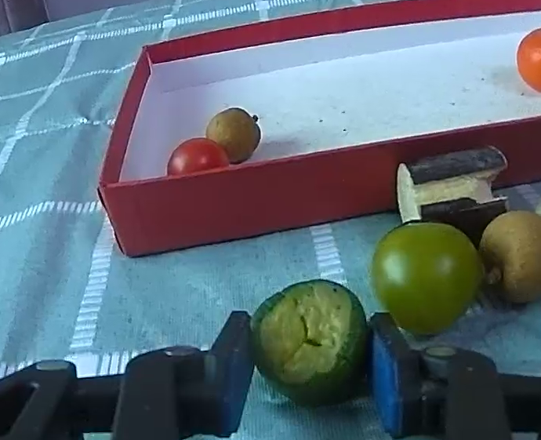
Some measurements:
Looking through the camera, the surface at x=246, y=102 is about 34.7cm away.
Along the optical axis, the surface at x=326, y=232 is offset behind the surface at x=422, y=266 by 6.5cm.
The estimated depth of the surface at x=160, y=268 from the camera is 22.8cm.
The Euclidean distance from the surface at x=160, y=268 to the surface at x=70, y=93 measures 24.4cm.
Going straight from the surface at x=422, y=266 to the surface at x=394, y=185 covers 6.5cm.
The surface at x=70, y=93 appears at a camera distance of 41.5cm.
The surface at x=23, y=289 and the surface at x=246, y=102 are 17.9cm apart.
